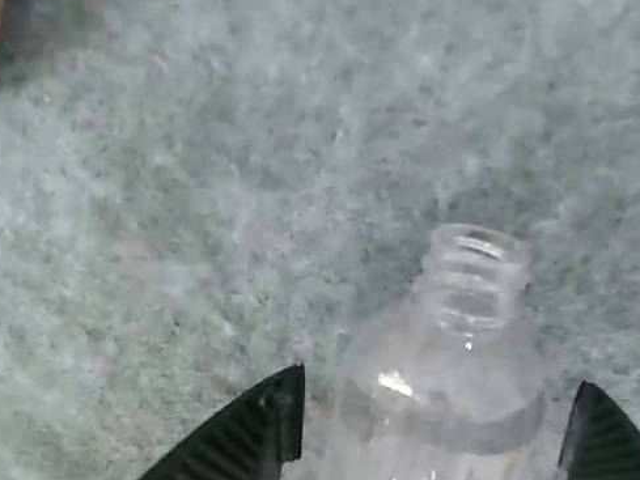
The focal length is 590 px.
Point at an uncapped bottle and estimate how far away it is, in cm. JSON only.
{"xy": [443, 370], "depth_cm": 13.6}
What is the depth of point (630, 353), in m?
0.138
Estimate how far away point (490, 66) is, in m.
0.111
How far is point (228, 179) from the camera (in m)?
0.123
